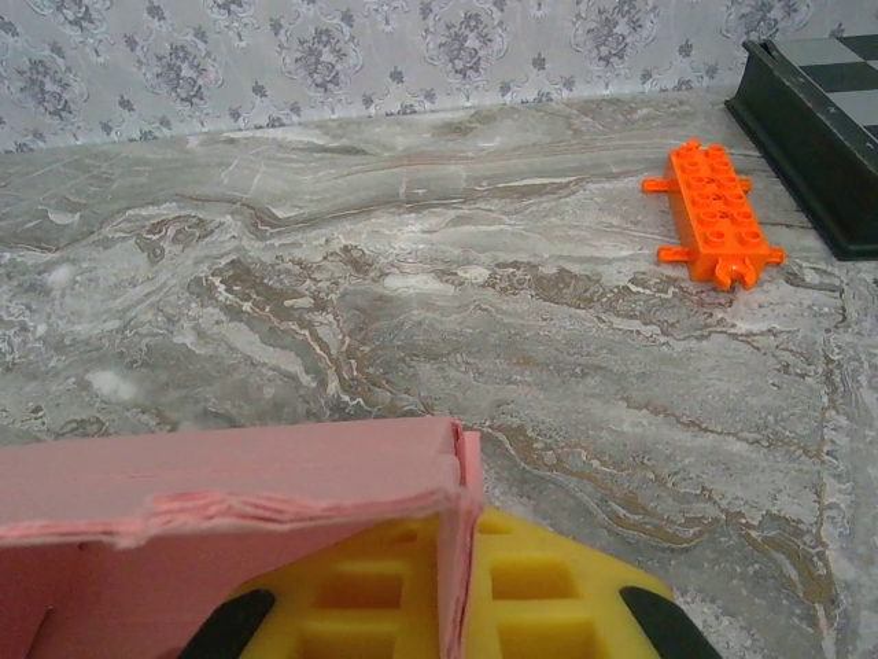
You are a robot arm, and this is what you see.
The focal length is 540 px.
In the comparison of the checkerboard located at (823, 109) and the orange toy brick located at (709, 217), the gripper's nearest is the orange toy brick.
